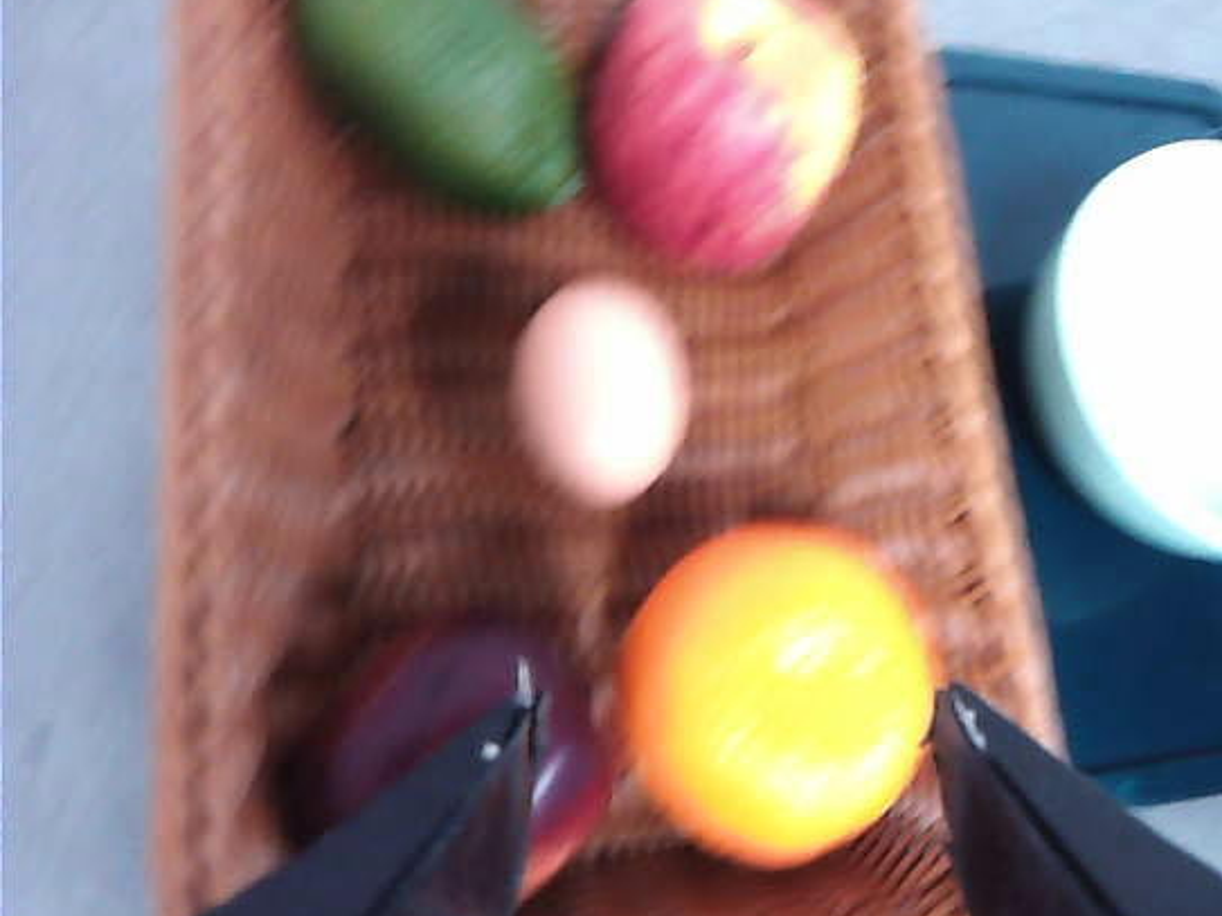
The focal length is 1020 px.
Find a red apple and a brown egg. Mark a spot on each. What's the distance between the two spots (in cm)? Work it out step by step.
Red apple: pixel (723, 115), depth ≈ 25.6 cm
Brown egg: pixel (601, 374), depth ≈ 26.1 cm
Gap in the image plane ≈ 7.1 cm
Depth gap = 26.1 − 25.6 = 0.5 cm
Distance = √(gap in the image plane² + depth gap²) = √(7.1² + 0.5²) = 7.1 cm
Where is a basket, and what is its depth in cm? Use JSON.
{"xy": [352, 496], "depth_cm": 27.1}
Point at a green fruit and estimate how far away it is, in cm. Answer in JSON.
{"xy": [428, 52], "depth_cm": 25.4}
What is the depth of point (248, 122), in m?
0.24
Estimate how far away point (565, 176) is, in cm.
28.1
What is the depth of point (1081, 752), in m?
0.33
